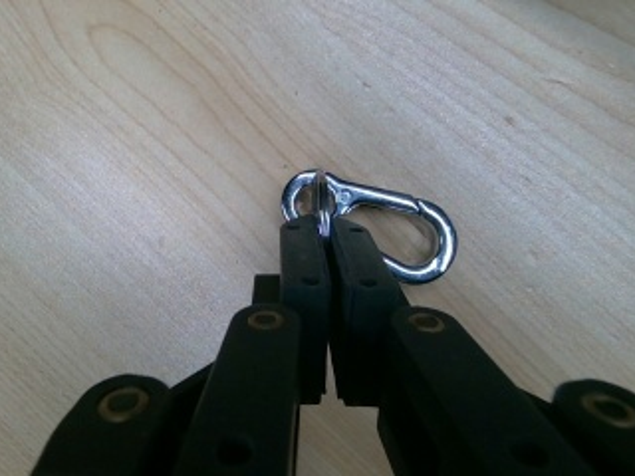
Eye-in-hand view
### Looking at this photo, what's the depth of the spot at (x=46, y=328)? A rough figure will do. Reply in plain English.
The range from the camera to the spot at (x=46, y=328) is 122 millimeters.

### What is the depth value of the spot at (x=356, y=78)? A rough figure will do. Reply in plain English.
The image puts the spot at (x=356, y=78) at a depth of 122 millimeters.

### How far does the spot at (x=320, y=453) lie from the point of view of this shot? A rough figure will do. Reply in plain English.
The camera's distance to the spot at (x=320, y=453) comes out to 123 millimeters.

